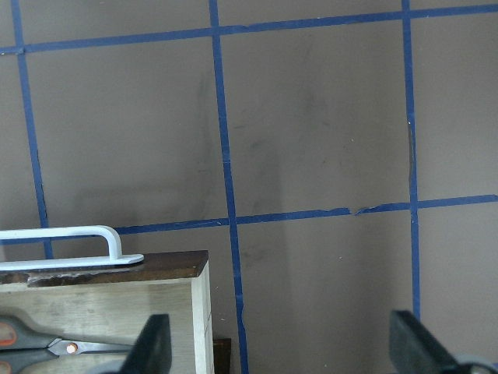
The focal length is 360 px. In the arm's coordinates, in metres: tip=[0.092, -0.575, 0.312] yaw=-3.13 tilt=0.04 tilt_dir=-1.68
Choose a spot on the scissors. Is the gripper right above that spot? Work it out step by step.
Scissors: at (25, 347)
Where the gripper would land: (259, 217)
Offset right in the image: about -0.235 m
Offset up in the image: about -0.106 m
Image right, in the arm's axes = (cos(yaw), sin(yaw)) = (cos(-3.13), sin(-3.13)) = (-1.000, -0.012)
Image up, in the arm's axes = (-sin(yaw), cos(yaw)) = (0.012, -1.000)
Move = offset right * image right + offset up * image up = -0.235 * (-1.000, -0.012) + (-0.106) * (0.012, -1.000) = (0.234, 0.109) m
Target = tip + move = (0.092, -0.575) + (0.234, 0.109) = (0.326, -0.466) m
Distance to move = sqrt(0.234^2 + 0.109^2) = 0.258 m
Lined up (within 0.02 m)? 0.258 >= 0.02, so no
